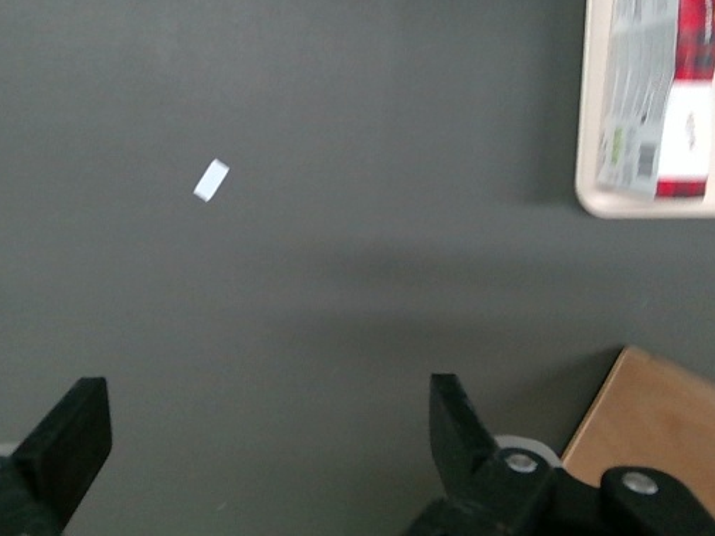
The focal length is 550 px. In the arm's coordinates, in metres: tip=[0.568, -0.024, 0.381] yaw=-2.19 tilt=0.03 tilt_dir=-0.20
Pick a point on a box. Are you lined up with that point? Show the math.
Box: pixel (674, 41)
Spot straight below the gripper: (296, 204)
Error right in the picture ~ 0.294 m
Error up in the picture ~ 0.137 m
Picture right, in the arm's axes = (cos(yaw), sin(yaw)) = (cos(-2.19), sin(-2.19)) = (-0.580, -0.814)
Picture up, in the arm's axes = (-sin(yaw), cos(yaw)) = (0.814, -0.580)
Move = error right * picture right + error up * picture up = 0.294 * (-0.580, -0.814) + 0.137 * (0.814, -0.580) = (-0.059, -0.319) m
New position = tip + move = (0.568, -0.024) + (-0.059, -0.319) = (0.509, -0.343) m
Distance to move = sqrt((-0.059)**2 + (-0.319)**2) = 0.324 m
Lined up (within 0.02 m)? 0.324 >= 0.02, so no
